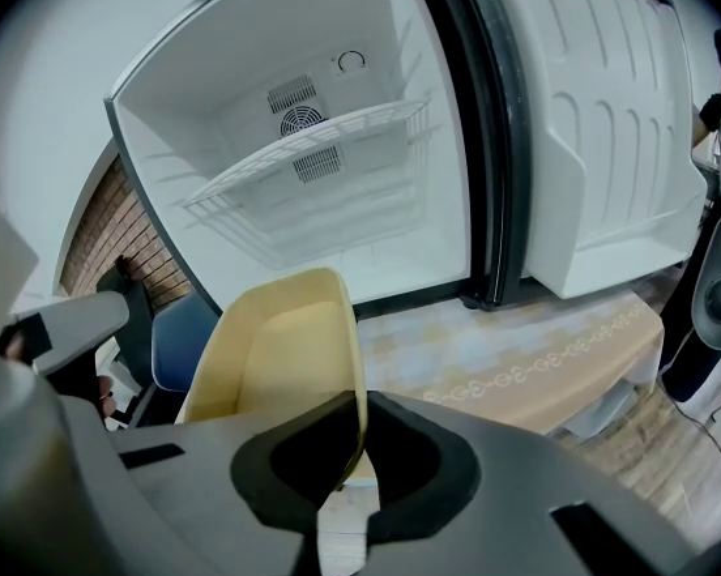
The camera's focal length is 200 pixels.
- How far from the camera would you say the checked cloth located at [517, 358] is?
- The camera is 7.3 in from the checked cloth located at [517, 358].
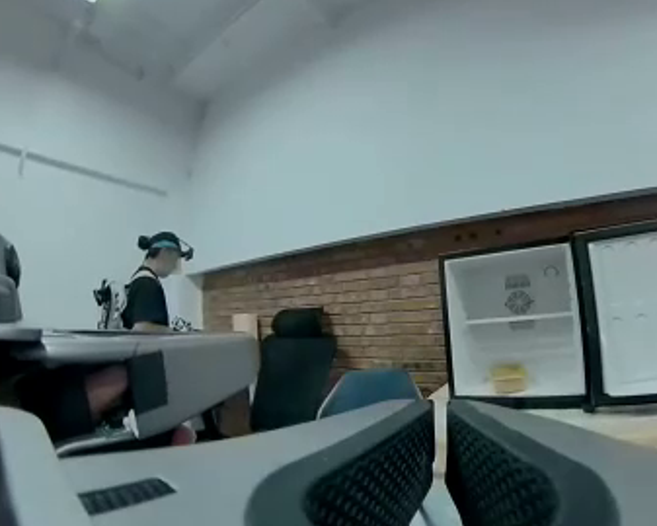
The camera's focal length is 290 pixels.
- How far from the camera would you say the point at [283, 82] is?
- The camera is 84.1 in from the point at [283, 82].
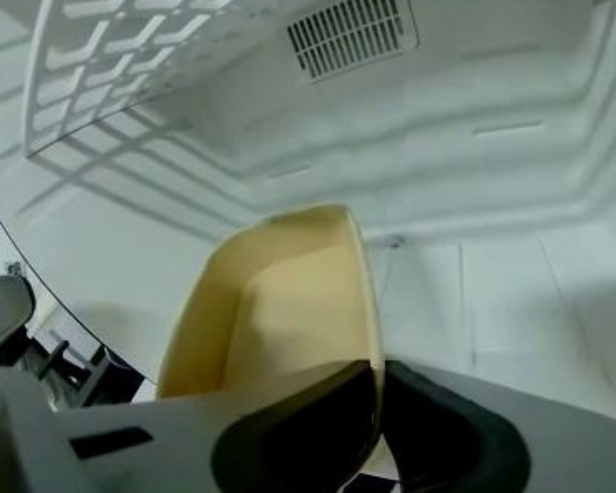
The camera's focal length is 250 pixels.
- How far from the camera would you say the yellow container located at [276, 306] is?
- The camera is 7.3 in from the yellow container located at [276, 306].
